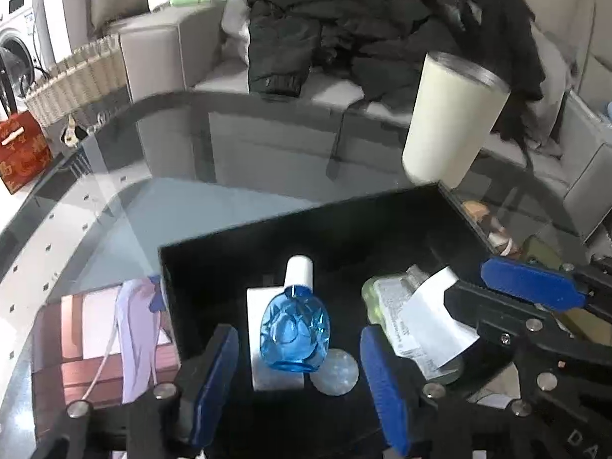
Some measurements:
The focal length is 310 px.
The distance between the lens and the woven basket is 0.640 metres.
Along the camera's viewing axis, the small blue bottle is 0.131 metres out.
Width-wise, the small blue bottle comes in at 0.029 metres.
